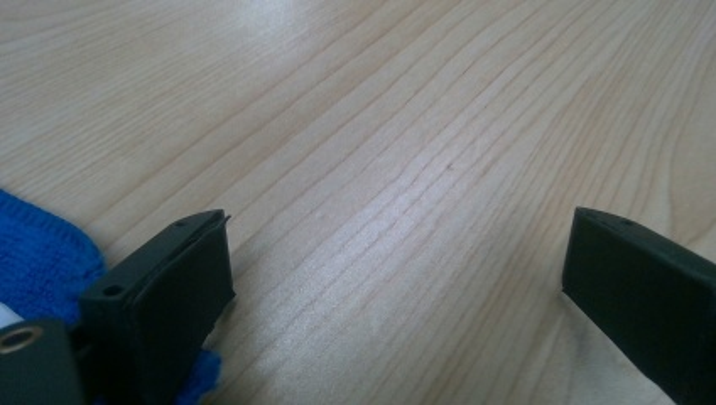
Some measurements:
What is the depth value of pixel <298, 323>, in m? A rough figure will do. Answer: roughly 0.10 metres
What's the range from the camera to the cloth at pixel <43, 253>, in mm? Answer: roughly 88 millimetres
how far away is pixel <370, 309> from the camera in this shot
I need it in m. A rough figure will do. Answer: roughly 0.10 metres
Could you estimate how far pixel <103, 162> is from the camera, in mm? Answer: roughly 117 millimetres
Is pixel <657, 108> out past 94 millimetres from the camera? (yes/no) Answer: yes
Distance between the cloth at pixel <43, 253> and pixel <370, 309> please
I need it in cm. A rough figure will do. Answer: roughly 8 centimetres
